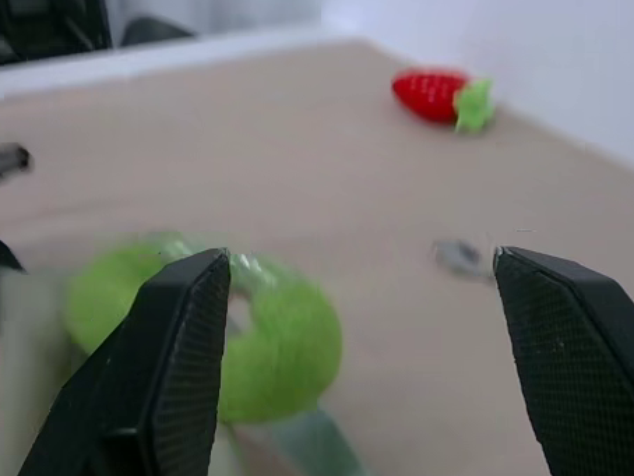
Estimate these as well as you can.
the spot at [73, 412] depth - 6.2 cm
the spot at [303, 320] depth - 14.7 cm
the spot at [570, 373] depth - 7.6 cm
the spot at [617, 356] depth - 6.7 cm
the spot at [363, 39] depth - 88.0 cm
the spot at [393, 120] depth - 64.8 cm
